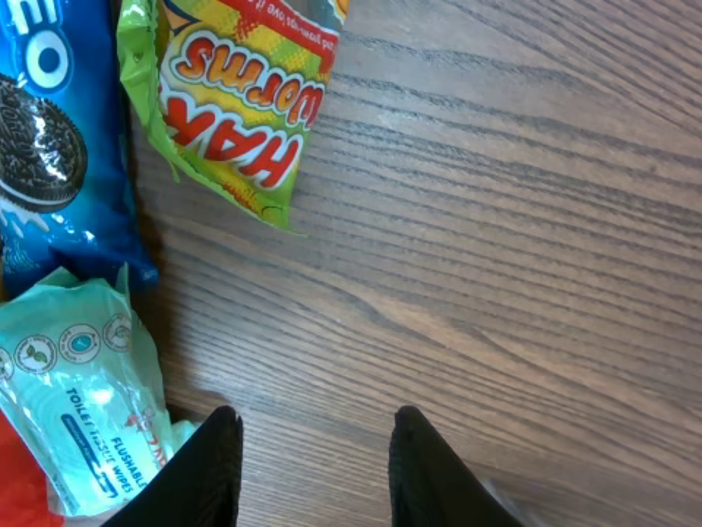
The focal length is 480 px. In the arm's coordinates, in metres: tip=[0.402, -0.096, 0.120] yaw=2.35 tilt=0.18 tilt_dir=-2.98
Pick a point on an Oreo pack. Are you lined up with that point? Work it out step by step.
Oreo pack: pixel (40, 41)
Spot straight below the gripper: (280, 252)
Error right in the image ~ -0.077 m
Error up in the image ~ 0.082 m
Image right, in the arm's axes = (cos(yaw), sin(yaw)) = (cos(2.35), sin(2.35)) = (-0.703, 0.711)
Image up, in the arm's axes = (-sin(yaw), cos(yaw)) = (-0.711, -0.703)
Move = error right * image right + error up * image up = -0.077 * (-0.703, 0.711) + 0.082 * (-0.711, -0.703) = (-0.004, -0.112) m
Goal = tip + move = (0.402, -0.096) + (-0.004, -0.112) = (0.398, -0.208) m
Length of the move = sqrt((-0.004)**2 + (-0.112)**2) = 0.112 m
Lined up (within 0.02 m)? 0.112 >= 0.02, so no
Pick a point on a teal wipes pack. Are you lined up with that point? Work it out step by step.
Teal wipes pack: pixel (56, 341)
Spot straight below the gripper: (280, 252)
Error right in the image ~ -0.083 m
Error up in the image ~ -0.018 m
Image right, in the arm's axes = (cos(yaw), sin(yaw)) = (cos(2.35), sin(2.35)) = (-0.703, 0.711)
Image up, in the arm's axes = (-sin(yaw), cos(yaw)) = (-0.711, -0.703)
Move = error right * image right + error up * image up = -0.083 * (-0.703, 0.711) + (-0.018) * (-0.711, -0.703) = (0.071, -0.046) m
Goal = tip + move = (0.402, -0.096) + (0.071, -0.046) = (0.473, -0.142) m
Length of the move = sqrt(0.071**2 + (-0.046)**2) = 0.085 m
Lined up (within 0.02 m)? 0.085 >= 0.02, so no
